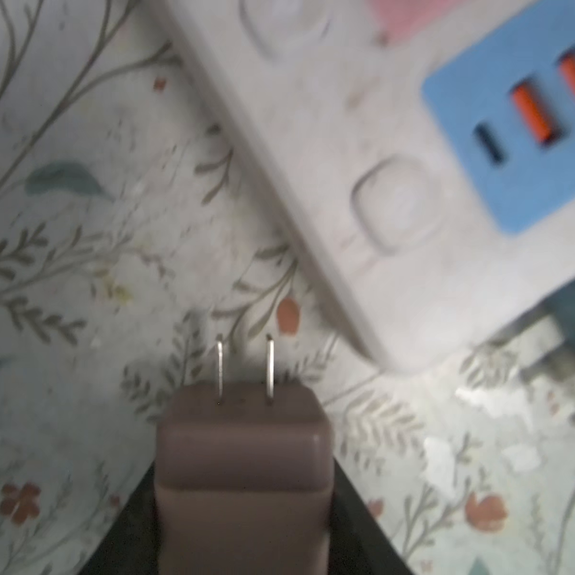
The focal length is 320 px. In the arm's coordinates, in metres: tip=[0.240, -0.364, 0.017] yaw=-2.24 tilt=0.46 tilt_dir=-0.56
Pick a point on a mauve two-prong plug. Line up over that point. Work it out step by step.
Mauve two-prong plug: pixel (242, 437)
Going straight down, the gripper lands at: (239, 474)
Offset right in the image: about 0.002 m
Offset up in the image: about 0.020 m
Image right, in the arm's axes = (cos(yaw), sin(yaw)) = (cos(-2.24), sin(-2.24)) = (-0.620, -0.784)
Image up, in the arm's axes = (-sin(yaw), cos(yaw)) = (0.784, -0.620)
Move = offset right * image right + offset up * image up = 0.002 * (-0.620, -0.784) + 0.020 * (0.784, -0.620) = (0.014, -0.014) m
Target = tip + move = (0.240, -0.364) + (0.014, -0.014) = (0.254, -0.378) m
Length of the move = sqrt(0.014^2 + (-0.014)^2) = 0.01980 m
Lined up before moving (within 0.02 m)? 0.01980 < 0.02, so yes
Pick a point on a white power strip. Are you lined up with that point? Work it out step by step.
White power strip: pixel (328, 149)
Going straight down, the gripper lands at: (239, 474)
Offset right in the image: about 0.020 m
Offset up in the image: about 0.077 m
Image right, in the arm's axes = (cos(yaw), sin(yaw)) = (cos(-2.24), sin(-2.24)) = (-0.620, -0.784)
Image up, in the arm's axes = (-sin(yaw), cos(yaw)) = (0.784, -0.620)
Move = offset right * image right + offset up * image up = 0.020 * (-0.620, -0.784) + 0.077 * (0.784, -0.620) = (0.048, -0.063) m
Target = tip + move = (0.240, -0.364) + (0.048, -0.063) = (0.288, -0.427) m
Length of the move = sqrt(0.048^2 + (-0.063)^2) = 0.079 m
Lined up (within 0.02 m)? 0.079 >= 0.02, so no
